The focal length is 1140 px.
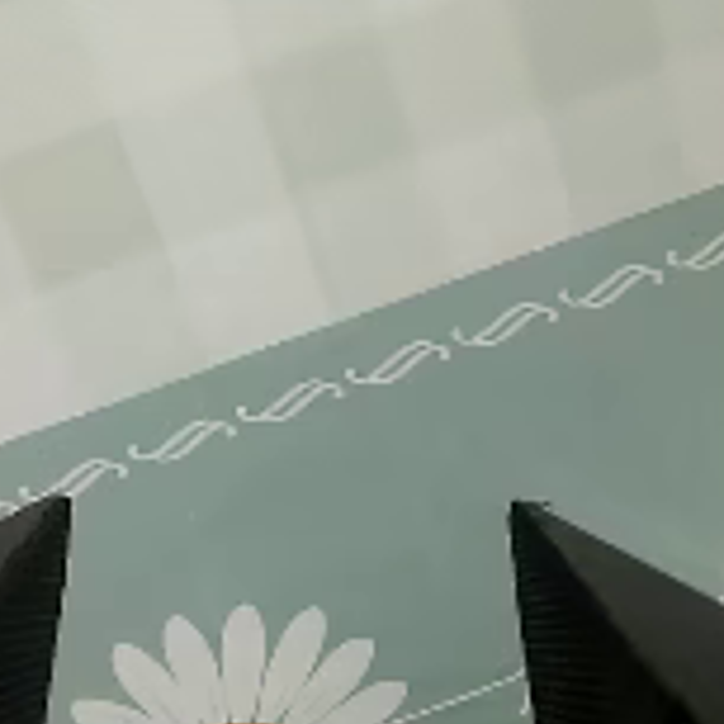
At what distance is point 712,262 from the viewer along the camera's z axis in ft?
1.155

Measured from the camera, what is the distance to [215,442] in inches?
13.37

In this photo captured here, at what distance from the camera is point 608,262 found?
0.347m

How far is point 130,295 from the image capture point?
327mm

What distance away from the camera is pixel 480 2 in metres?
0.324

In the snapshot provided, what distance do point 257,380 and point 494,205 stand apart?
0.087 meters

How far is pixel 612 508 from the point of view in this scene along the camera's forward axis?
1.193 feet

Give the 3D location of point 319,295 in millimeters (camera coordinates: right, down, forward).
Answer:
(-13, -20, 335)

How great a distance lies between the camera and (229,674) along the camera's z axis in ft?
1.165

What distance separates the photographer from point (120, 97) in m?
0.314

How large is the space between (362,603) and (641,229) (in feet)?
0.470

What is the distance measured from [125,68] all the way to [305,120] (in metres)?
0.052

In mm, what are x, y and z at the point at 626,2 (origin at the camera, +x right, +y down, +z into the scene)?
(76, -103, 331)

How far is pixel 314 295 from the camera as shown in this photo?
0.335 m

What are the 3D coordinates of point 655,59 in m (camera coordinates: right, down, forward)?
(0.085, -0.088, 0.336)

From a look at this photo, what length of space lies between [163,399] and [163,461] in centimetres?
1.9

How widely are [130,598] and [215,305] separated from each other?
3.73 inches

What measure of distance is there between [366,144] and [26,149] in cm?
9.6
